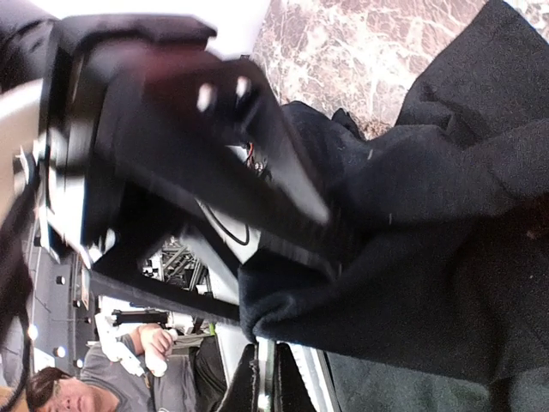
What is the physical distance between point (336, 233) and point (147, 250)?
7.6 cm

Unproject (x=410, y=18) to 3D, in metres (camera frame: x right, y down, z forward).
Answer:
(0.119, -0.155, 0.189)

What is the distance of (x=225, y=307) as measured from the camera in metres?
0.11

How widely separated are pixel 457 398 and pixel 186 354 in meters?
1.01

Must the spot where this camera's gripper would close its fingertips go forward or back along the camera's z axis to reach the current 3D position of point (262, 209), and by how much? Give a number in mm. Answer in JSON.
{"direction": "back", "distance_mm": 24}

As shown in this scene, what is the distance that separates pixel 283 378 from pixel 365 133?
22.8 centimetres

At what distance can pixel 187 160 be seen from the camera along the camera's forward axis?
6.0cm

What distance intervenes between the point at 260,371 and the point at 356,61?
0.911 feet

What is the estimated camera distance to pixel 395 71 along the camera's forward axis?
0.696 ft

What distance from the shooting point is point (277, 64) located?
42.4 centimetres

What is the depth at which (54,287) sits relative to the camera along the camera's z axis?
378.8cm

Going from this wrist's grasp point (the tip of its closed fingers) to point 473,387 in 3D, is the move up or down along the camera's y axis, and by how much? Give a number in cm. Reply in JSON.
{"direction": "down", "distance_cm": 5.3}

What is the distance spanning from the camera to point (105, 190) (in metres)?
0.08

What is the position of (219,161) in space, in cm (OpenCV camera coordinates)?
(-1.0, -1.0, 6.2)

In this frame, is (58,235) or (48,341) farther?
(48,341)

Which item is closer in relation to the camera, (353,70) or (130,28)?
(130,28)

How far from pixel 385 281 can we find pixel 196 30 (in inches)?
4.10

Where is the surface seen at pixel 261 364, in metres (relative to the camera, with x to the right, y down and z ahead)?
(-0.002, 0.045, 0.076)

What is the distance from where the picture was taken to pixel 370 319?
0.09 m

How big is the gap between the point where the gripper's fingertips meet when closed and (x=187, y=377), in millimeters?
1014

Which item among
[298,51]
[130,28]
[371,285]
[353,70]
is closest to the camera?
[130,28]

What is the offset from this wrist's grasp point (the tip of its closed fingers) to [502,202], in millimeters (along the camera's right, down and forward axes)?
(100, -53, 4)

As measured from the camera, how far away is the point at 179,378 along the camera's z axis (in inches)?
35.16

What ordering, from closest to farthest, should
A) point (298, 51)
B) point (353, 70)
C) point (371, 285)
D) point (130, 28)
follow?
point (130, 28)
point (371, 285)
point (353, 70)
point (298, 51)

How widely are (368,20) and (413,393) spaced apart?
316 mm

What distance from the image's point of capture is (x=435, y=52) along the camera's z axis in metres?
0.17

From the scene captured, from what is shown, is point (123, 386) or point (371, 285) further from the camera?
point (123, 386)
